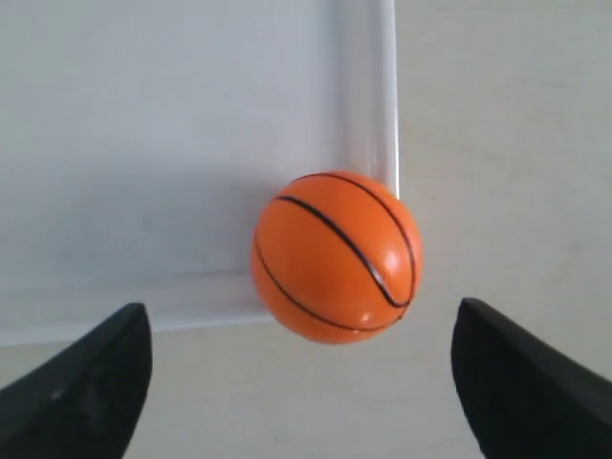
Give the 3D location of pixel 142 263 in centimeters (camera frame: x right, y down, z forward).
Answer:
(-6.6, 2.2, 19.1)

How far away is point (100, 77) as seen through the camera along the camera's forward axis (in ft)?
0.596

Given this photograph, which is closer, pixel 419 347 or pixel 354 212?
pixel 354 212

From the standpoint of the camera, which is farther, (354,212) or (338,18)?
(338,18)

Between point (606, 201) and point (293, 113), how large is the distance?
5.56 inches

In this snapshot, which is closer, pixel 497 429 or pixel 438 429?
pixel 497 429

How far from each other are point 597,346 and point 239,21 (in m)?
0.209

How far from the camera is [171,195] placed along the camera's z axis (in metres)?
0.189

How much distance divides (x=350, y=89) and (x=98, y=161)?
4.08 inches

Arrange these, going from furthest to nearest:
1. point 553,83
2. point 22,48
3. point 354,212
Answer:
point 553,83
point 22,48
point 354,212

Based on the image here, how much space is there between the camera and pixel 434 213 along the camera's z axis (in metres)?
0.201

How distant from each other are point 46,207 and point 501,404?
172mm

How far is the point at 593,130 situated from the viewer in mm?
202

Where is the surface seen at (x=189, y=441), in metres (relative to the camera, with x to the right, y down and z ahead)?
(-0.049, 0.099, 0.204)

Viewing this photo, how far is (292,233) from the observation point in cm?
14.4

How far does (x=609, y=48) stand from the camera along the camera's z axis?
199 millimetres

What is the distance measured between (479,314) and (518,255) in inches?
4.43

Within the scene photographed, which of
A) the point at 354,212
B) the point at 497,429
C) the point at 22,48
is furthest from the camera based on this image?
the point at 22,48

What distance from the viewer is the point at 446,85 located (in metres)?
0.195

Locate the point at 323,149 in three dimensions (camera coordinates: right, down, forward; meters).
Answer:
(0.008, -0.025, 0.192)

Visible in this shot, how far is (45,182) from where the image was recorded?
18.5 cm

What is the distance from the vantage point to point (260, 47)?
18.5 centimetres

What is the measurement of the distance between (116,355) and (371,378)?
5.43 inches
